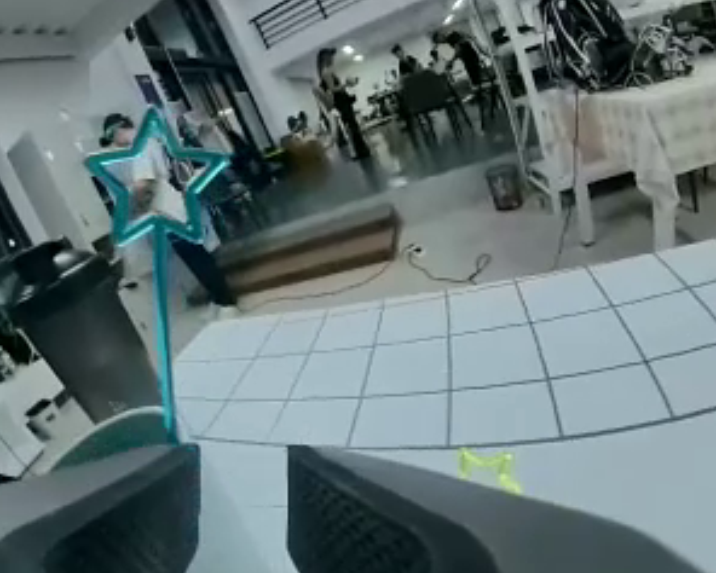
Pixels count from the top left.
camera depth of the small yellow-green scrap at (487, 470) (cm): 21.0
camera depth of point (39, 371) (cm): 188.5
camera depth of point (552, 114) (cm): 157.8
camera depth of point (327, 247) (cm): 278.9
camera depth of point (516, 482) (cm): 19.7
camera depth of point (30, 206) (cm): 190.5
